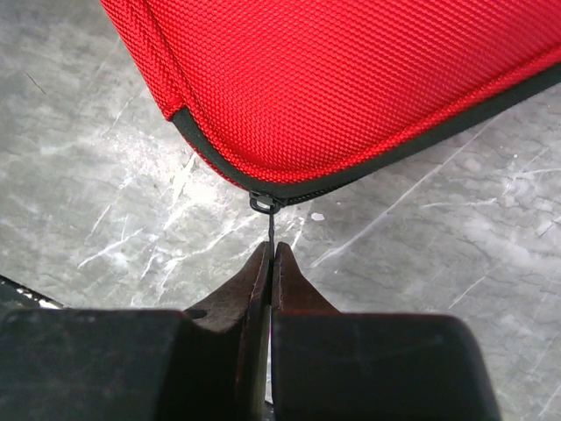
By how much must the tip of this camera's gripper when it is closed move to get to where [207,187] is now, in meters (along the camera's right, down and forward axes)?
(-0.044, -0.032, 0.065)

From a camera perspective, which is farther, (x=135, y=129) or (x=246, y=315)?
(x=135, y=129)

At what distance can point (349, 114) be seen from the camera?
0.110 meters

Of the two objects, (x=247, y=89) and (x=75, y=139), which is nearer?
(x=247, y=89)

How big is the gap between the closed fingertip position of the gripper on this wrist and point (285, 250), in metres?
0.018

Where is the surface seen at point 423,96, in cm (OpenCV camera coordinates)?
(4.3, -3.6, 10.9)

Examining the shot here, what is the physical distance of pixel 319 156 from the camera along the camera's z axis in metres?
0.117

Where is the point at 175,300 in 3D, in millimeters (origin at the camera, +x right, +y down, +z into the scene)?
(-75, 61, 229)

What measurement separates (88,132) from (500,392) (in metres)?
0.321

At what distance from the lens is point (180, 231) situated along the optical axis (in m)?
0.220

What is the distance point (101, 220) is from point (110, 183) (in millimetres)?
25

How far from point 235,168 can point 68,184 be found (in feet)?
0.488

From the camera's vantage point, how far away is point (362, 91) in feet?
0.353

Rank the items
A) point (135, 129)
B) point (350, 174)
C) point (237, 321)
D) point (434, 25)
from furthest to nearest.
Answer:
point (135, 129) → point (350, 174) → point (434, 25) → point (237, 321)

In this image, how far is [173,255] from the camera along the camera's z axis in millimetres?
223

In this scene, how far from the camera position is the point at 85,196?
21.7 cm

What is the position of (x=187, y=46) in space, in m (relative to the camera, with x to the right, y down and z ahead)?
(-0.032, -0.052, 0.111)

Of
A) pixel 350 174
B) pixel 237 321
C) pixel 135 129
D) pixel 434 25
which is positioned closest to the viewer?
pixel 237 321

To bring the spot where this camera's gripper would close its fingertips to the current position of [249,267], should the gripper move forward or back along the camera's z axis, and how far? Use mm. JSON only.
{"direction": "back", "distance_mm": 36}

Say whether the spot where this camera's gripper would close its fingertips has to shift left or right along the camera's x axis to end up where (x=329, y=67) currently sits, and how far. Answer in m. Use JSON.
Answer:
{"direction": "right", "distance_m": 0.018}

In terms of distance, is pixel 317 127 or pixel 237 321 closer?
pixel 237 321

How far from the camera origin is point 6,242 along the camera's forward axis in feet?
0.739

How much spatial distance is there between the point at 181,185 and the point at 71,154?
7.1cm

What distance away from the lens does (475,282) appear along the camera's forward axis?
22.1 centimetres

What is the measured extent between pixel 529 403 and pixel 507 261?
0.106 meters

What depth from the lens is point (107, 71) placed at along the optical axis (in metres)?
0.202

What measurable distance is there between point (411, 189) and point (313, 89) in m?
0.125
